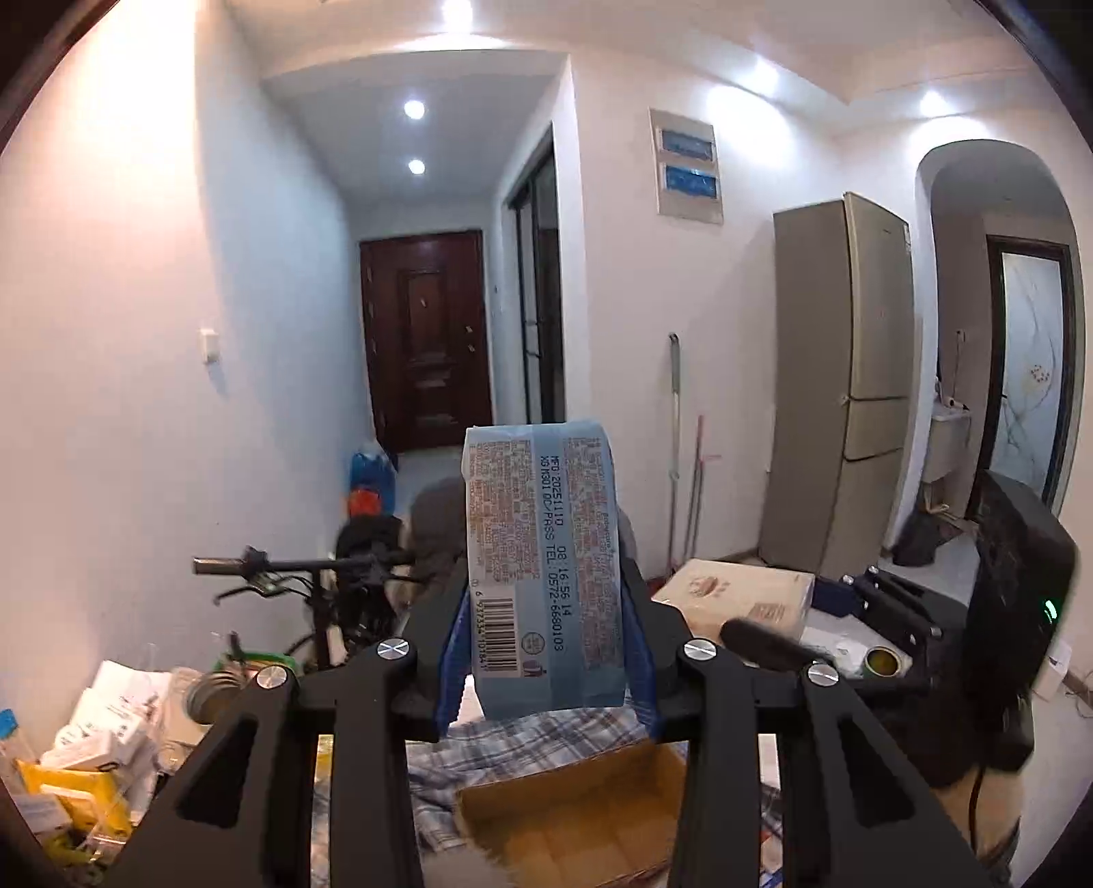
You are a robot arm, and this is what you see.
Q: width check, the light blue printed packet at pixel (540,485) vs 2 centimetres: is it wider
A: Yes
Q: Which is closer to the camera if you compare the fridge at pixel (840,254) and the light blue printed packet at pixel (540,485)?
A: The light blue printed packet
